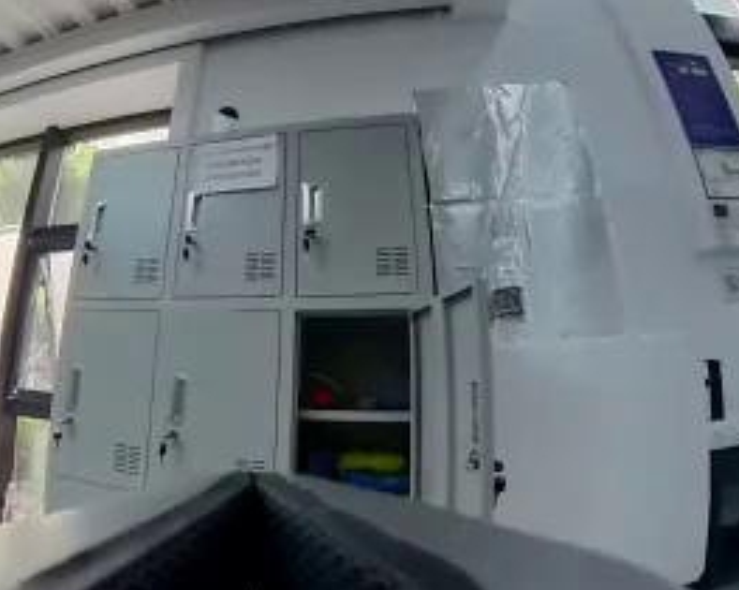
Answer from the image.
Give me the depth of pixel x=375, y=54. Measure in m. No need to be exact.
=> about 1.52 m
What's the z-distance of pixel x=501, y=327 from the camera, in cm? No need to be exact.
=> about 90 cm
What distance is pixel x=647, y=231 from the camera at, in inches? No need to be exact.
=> about 54 in
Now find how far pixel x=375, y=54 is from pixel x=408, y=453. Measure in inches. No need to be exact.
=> about 55 in
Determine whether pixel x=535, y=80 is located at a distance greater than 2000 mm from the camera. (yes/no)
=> no
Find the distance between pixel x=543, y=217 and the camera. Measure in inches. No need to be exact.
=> about 38 in
